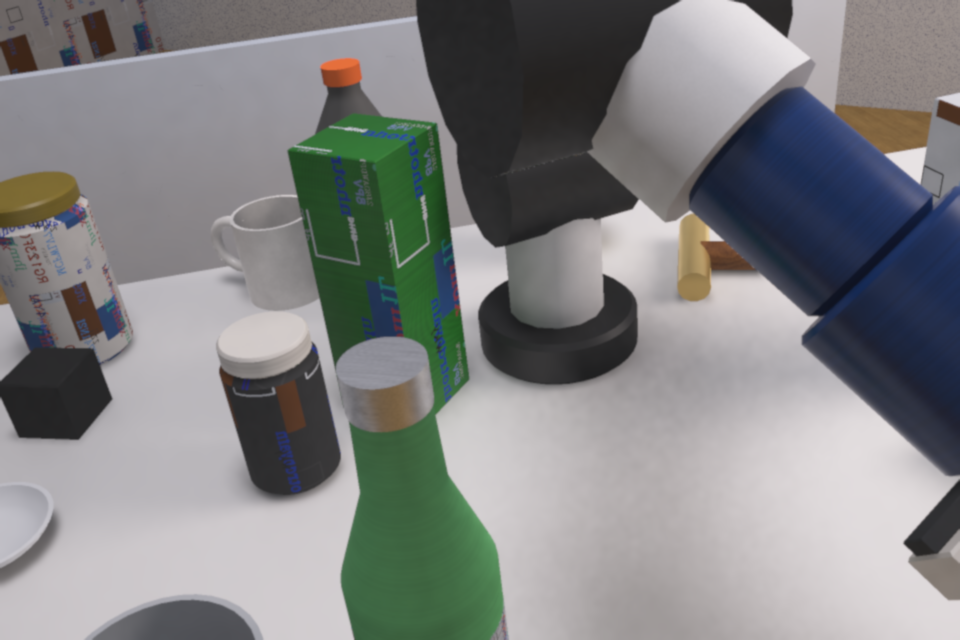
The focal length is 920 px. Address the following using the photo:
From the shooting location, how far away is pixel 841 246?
278mm

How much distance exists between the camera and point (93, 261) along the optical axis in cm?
72.1

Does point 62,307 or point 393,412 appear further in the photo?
point 62,307

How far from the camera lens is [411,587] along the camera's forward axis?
1.042ft

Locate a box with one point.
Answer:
[383,240]

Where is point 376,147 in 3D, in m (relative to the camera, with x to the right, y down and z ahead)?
(-0.062, -0.104, 0.553)

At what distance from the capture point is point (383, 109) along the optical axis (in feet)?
3.474

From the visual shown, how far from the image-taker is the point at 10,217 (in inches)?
26.48

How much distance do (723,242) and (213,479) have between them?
451 mm

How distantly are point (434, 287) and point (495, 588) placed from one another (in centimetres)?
30.5

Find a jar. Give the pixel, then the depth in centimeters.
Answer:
(278, 402), 55.1 centimeters

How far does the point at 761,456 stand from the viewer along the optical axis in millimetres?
583

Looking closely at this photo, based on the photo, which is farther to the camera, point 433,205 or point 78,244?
point 78,244

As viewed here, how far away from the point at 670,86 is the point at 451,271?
1.172 feet

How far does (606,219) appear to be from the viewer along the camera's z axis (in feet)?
2.930

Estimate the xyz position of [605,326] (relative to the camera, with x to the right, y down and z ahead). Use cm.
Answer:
(9.1, 0.5, 66.5)

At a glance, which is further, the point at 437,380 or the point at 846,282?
the point at 437,380

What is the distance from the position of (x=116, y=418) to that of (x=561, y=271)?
349 mm

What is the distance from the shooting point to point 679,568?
511mm
